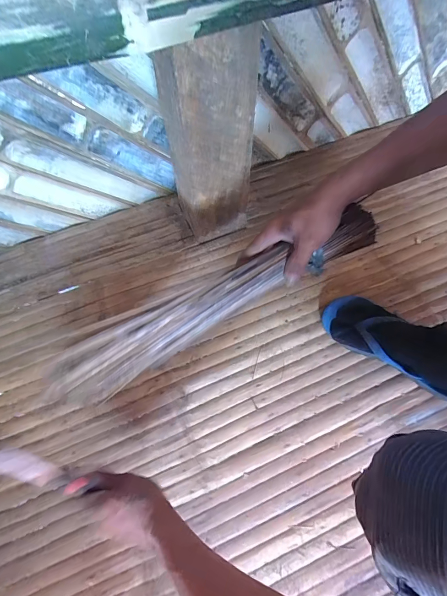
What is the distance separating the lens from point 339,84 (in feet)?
2.248

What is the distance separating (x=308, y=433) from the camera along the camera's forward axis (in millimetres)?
529

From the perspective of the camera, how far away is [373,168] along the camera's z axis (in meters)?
0.338

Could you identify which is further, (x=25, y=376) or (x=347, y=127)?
(x=347, y=127)

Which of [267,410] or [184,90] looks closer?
[184,90]

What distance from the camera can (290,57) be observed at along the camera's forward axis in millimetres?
585

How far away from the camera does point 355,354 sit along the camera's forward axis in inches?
22.95

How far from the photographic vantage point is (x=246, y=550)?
46.4 centimetres

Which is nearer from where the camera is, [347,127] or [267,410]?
[267,410]

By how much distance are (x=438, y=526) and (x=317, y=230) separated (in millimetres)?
283

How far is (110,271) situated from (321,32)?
1.964 feet

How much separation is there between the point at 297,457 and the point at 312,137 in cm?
72.7

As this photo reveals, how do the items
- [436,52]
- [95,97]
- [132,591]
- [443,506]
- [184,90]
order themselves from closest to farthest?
[443,506], [184,90], [132,591], [95,97], [436,52]

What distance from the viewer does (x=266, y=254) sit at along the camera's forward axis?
1.338 ft

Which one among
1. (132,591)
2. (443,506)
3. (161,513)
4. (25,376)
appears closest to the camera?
(443,506)

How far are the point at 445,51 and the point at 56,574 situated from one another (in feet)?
4.223

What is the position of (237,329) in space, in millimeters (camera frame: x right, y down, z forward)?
(26, 61, 603)

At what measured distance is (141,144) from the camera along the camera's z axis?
0.610 metres

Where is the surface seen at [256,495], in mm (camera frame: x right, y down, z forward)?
(52, 308, 493)

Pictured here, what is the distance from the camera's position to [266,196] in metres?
0.750

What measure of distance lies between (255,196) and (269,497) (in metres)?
0.604

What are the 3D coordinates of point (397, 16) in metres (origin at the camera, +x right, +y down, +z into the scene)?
(0.335, -0.542, 0.608)

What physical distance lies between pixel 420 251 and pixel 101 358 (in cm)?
66.9
